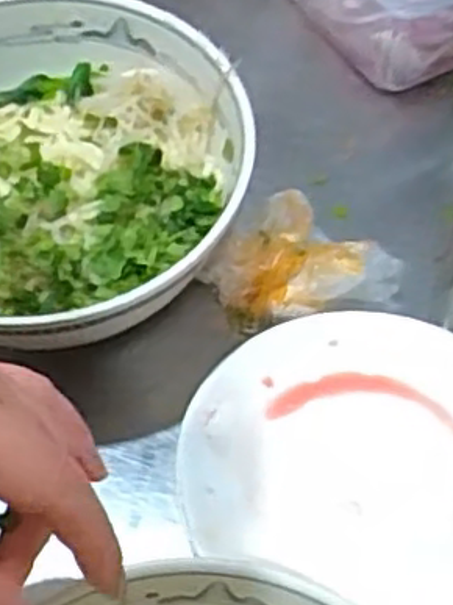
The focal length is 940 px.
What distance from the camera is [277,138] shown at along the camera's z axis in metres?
0.59

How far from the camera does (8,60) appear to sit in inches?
20.38

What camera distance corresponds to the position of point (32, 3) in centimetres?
50.3

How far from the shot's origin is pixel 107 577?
0.27 meters

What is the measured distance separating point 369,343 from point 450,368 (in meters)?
0.04

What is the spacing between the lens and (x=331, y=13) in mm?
605

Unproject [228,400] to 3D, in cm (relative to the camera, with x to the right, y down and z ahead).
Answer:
(0.1, 4.8, 45.3)

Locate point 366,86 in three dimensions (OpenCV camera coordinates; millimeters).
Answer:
(82, -125, 591)

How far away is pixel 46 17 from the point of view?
50.8cm

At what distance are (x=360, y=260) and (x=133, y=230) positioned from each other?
0.11 m

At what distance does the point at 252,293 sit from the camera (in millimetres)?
484

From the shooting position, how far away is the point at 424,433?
45.4 cm

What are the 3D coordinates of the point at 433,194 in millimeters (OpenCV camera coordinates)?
(116, -58, 555)

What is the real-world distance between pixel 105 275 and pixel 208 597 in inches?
6.57

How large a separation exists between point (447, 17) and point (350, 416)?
0.24 m

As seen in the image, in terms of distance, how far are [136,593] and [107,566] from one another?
7.5 centimetres

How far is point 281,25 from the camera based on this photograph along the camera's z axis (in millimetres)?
630

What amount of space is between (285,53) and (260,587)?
0.38 m
